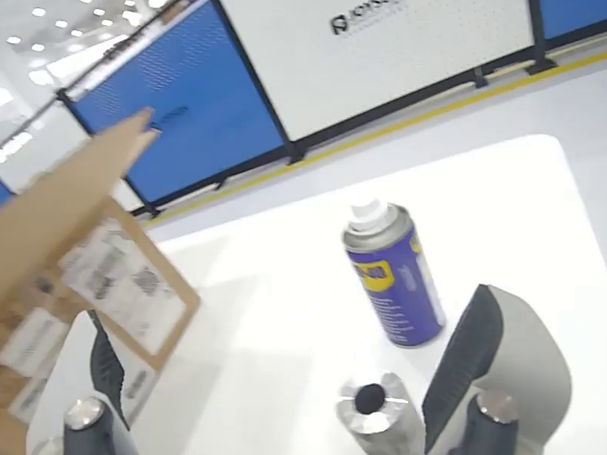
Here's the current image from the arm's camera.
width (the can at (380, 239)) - 4 centimeters
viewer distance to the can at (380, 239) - 21 centimeters
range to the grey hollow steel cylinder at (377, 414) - 18 centimeters
